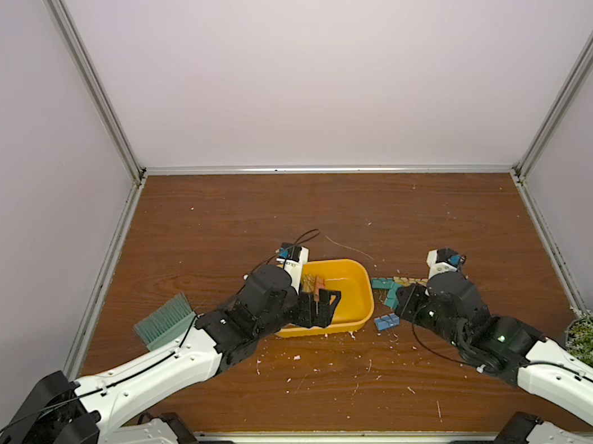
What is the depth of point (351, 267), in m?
0.937
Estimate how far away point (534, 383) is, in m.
0.521
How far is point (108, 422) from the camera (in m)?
0.437
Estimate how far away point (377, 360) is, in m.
0.869
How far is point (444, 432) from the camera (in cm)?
78.0
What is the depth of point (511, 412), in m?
0.706
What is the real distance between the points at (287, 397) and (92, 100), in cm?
86.3
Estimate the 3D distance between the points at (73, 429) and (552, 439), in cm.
64.9
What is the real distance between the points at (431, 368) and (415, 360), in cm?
3.5
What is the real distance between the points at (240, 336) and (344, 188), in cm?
68.2
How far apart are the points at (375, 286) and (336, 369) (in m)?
0.213
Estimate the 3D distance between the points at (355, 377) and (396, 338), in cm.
12.7
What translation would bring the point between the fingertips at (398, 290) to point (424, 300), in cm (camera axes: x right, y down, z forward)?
2.2, -0.4, -10.5
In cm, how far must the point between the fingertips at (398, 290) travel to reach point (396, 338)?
15.6
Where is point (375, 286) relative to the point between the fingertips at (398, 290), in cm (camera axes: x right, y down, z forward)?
-1.9, 2.3, 15.5
